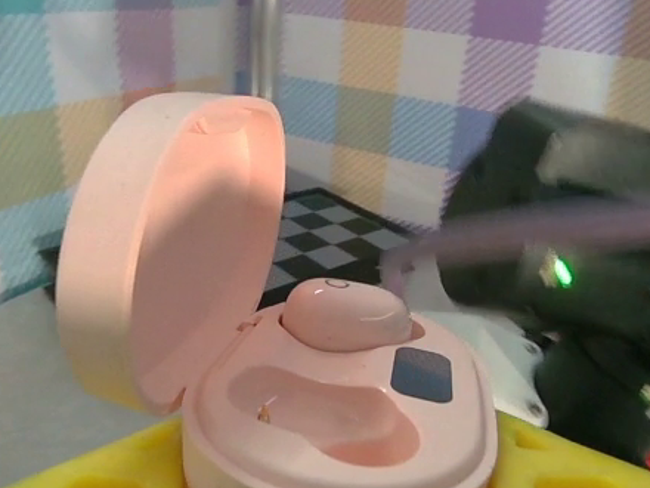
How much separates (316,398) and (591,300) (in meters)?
0.129

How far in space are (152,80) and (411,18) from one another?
336 millimetres

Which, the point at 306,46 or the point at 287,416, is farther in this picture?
the point at 306,46

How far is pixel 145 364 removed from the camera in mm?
78

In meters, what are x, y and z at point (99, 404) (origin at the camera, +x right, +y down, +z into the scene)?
(-0.170, 0.121, 0.442)

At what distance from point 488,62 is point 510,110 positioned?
0.583 metres

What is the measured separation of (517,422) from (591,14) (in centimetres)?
69.3

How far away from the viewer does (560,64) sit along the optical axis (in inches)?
26.72

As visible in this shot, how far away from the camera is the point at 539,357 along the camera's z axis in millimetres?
266

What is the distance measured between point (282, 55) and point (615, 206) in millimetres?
743

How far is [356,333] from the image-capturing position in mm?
86

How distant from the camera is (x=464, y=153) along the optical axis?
77.3 centimetres

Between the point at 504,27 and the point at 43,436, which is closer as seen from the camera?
the point at 43,436

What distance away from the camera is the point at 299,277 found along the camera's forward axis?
55.8cm

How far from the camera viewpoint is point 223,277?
0.102 metres

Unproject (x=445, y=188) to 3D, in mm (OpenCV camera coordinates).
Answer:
(168, -77, 803)

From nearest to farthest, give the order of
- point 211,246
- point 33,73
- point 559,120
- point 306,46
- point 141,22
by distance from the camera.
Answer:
point 211,246, point 559,120, point 33,73, point 141,22, point 306,46

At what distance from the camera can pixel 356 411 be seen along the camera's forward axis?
7.3 centimetres

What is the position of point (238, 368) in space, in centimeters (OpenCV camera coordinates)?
(-1.1, 1.6, 7.6)

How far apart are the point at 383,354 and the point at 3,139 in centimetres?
56.1

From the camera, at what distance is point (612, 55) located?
0.650m

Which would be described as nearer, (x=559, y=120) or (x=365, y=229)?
(x=559, y=120)

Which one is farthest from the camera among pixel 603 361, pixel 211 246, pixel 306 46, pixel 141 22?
pixel 306 46
